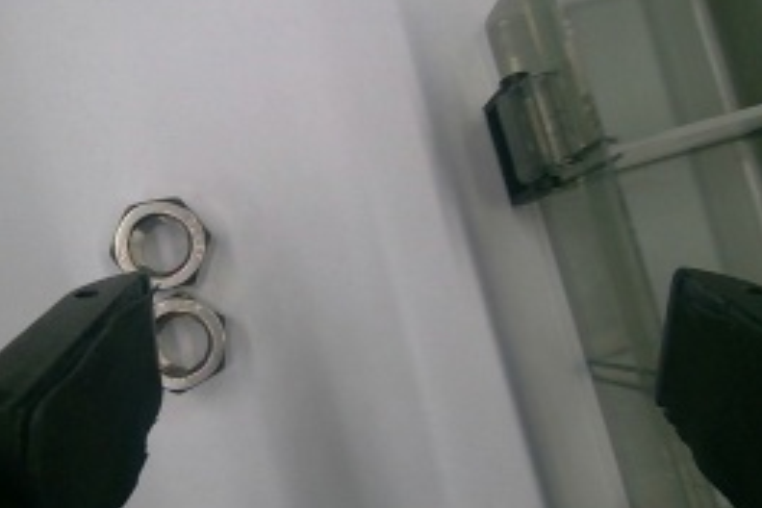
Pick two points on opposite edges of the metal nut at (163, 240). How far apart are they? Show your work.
Real size ≈ 2.1 cm
Edges: (123, 219), (202, 262)
Size in pixels = √((202 − 123)² + (262 − 219)²) = 90 px
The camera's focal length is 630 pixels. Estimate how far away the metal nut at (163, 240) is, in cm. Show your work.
Depth = focal length × real size ÷ size in pixels = 630 × 2.1 ÷ 90 = 14.7 cm
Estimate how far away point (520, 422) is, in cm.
16.1
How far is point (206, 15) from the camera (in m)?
0.16
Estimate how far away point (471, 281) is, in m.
0.16
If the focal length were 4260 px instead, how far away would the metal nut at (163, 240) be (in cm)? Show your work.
Depth = focal length × real size ÷ size in pixels = 4260 × 2.1 ÷ 90 = 99.4 cm
